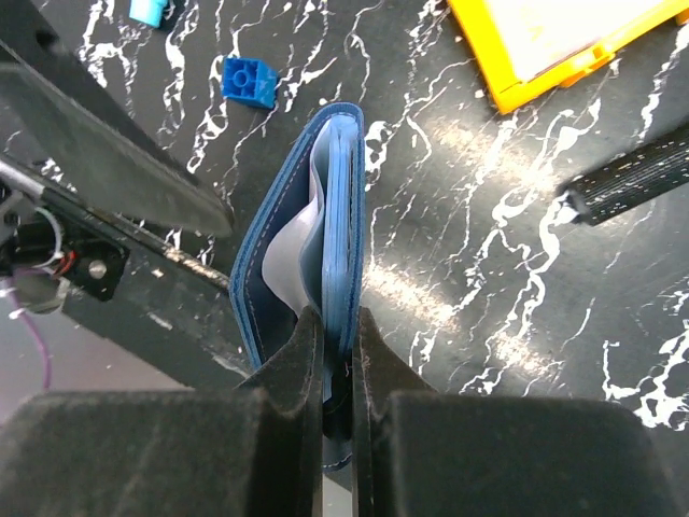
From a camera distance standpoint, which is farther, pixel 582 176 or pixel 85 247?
pixel 85 247

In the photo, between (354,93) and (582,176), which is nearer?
(582,176)

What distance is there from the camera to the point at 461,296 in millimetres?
382

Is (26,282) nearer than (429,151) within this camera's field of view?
No

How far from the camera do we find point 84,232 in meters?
0.455

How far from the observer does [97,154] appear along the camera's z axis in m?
0.144

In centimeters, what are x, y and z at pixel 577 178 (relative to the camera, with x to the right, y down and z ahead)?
(19.2, -7.0, 34.6)

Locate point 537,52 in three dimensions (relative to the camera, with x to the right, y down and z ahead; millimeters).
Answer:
(149, -163, 324)

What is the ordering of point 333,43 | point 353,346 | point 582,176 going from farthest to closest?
point 333,43 > point 582,176 > point 353,346

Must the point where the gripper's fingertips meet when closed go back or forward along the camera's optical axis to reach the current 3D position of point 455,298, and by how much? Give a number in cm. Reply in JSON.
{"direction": "forward", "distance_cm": 23.4}

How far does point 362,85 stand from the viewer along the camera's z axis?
0.374 m

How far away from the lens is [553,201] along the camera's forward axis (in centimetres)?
35.3

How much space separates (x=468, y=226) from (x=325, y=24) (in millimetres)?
220

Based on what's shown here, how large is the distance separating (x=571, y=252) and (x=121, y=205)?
0.339m

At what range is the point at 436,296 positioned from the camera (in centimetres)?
38.7

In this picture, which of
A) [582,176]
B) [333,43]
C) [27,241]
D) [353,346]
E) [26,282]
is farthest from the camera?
[26,282]

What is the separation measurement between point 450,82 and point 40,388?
1.901 ft

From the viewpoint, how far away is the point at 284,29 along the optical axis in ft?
1.254

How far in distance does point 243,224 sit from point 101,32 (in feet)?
0.804

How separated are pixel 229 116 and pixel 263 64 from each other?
0.073 meters

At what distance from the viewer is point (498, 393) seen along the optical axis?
1.269ft

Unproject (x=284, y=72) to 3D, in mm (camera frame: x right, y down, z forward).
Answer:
(-56, -175, 388)

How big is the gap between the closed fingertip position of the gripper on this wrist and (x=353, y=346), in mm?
42

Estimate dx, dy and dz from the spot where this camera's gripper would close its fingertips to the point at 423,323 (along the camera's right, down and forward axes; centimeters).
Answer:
(7.5, 3.7, 24.4)

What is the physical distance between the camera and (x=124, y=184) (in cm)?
15.2

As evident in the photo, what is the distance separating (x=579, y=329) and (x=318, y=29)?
0.350m

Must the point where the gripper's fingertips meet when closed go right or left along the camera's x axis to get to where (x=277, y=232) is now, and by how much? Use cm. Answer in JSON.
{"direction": "left", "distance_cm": 2.1}
